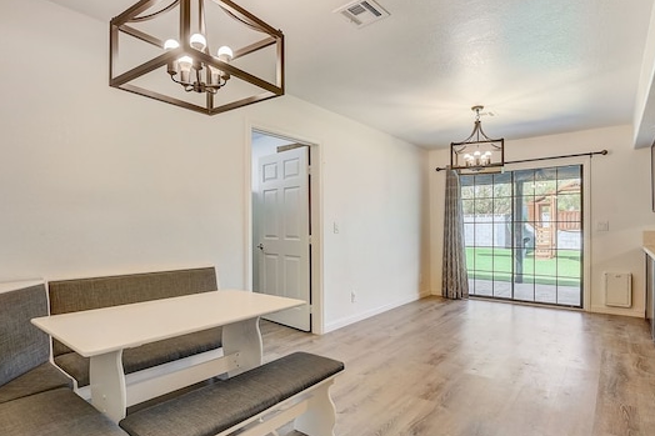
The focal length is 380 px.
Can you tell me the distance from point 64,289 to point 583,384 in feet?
11.6

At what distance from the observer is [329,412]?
197 cm

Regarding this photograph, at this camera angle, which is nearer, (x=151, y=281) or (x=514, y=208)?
(x=151, y=281)

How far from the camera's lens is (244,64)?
117 inches

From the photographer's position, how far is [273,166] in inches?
183

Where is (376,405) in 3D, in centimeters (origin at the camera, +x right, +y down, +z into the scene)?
(32, 122, 241)

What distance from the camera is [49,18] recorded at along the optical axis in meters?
2.26

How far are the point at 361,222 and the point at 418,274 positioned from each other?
1.82 meters

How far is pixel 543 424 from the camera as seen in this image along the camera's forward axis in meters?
2.17

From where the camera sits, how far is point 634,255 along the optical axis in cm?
469

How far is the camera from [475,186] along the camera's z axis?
6.02 metres

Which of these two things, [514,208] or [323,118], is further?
[514,208]

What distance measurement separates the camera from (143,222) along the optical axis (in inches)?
103

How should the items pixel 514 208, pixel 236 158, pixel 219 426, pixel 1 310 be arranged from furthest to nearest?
pixel 514 208
pixel 236 158
pixel 1 310
pixel 219 426

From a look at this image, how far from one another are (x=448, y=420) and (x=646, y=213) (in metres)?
4.22

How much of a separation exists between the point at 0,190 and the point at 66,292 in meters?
0.65

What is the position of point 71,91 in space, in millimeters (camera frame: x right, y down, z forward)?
(-1558, -768, 2322)

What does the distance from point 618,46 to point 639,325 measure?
129 inches

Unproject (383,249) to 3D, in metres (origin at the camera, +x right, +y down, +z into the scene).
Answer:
(0.76, 0.43, 5.12)

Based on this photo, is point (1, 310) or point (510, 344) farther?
point (510, 344)

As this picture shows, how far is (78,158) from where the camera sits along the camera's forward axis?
7.66ft

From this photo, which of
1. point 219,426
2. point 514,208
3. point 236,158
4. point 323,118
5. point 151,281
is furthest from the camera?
point 514,208

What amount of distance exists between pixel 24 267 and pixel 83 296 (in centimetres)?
33
